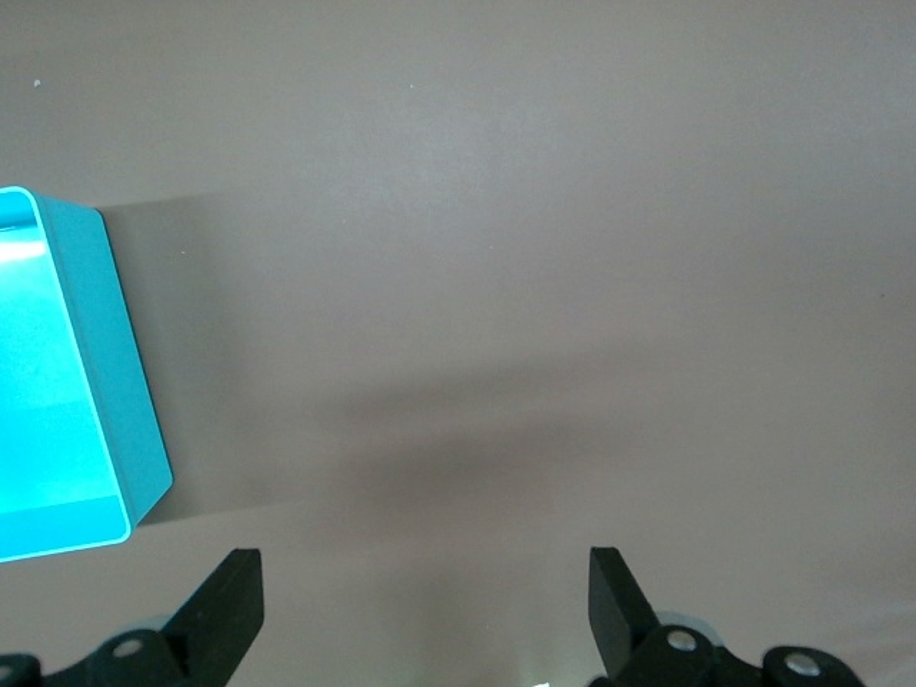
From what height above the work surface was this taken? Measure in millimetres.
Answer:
579 mm
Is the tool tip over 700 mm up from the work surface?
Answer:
no
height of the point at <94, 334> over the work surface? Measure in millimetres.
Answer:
75 mm
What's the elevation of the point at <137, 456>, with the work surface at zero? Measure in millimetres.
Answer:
58 mm
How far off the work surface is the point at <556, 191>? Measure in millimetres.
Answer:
0 mm
